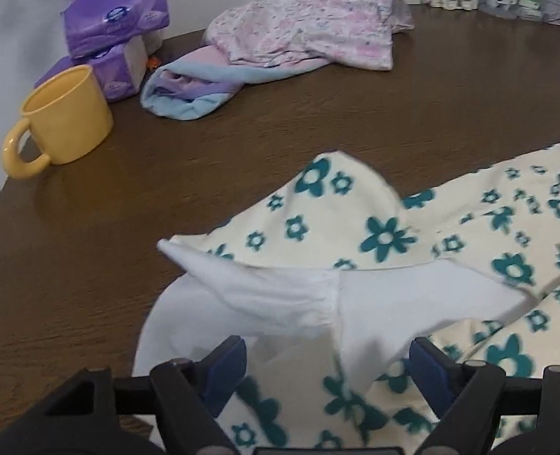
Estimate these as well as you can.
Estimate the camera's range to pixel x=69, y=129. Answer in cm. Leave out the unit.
35.4
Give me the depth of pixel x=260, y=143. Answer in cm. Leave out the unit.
34.2
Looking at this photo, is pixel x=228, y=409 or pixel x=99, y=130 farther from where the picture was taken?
pixel x=99, y=130
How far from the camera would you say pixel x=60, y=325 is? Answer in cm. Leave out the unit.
24.3
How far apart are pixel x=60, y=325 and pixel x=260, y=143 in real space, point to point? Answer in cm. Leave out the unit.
22.8
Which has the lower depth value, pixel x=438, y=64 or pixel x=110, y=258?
pixel x=110, y=258
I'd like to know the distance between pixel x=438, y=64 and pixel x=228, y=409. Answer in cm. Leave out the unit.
44.1
